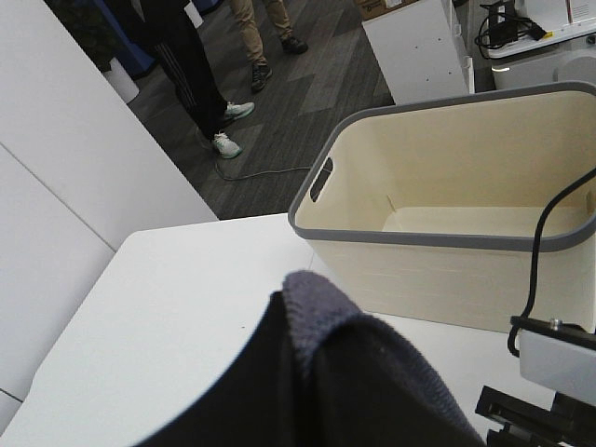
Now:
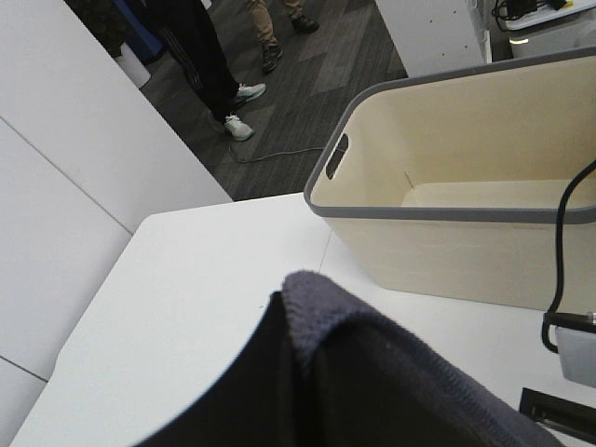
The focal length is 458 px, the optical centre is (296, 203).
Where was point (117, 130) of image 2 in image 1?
[104, 146]
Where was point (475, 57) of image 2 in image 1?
[458, 83]
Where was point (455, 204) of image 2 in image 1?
[436, 228]
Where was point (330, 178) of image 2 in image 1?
[314, 200]
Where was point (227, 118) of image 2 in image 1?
[216, 136]
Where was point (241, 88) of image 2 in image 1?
[230, 105]
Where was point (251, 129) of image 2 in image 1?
[239, 148]
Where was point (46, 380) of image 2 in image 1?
[21, 399]
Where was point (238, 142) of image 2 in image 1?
[225, 159]
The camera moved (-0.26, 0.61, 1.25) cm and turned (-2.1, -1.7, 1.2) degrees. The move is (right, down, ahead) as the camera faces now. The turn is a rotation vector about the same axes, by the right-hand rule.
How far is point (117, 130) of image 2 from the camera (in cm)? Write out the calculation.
Same point in image 1: (104, 146)
Lens distortion: small
With the camera's turn undone = (104, 146) rotated by (2.1, 1.7, -1.2) degrees = (118, 134)
Disparity in y = 134 - 130 = 4 px, too small to triangulate
Depth by eye ≈ 125.2 cm
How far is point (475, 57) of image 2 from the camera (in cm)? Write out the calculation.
Same point in image 1: (458, 83)
Lens distortion: small
With the camera's turn undone = (458, 83) rotated by (2.1, 1.7, -1.2) degrees = (472, 60)
Disparity in x = 472 - 475 = -3 px, too small to triangulate
Depth by eye ≈ 197.9 cm
